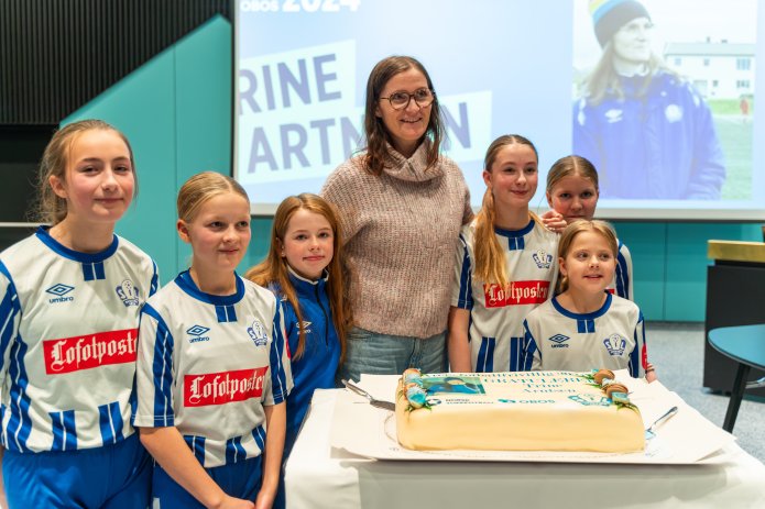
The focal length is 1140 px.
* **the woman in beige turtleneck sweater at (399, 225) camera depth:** 2.98 m
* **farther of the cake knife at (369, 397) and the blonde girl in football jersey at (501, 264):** the blonde girl in football jersey
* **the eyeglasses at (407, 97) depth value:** 2.99 m
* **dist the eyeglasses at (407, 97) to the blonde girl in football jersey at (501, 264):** 0.51 m
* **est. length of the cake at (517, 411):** 0.47 m
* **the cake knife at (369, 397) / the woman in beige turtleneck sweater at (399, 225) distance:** 0.70 m
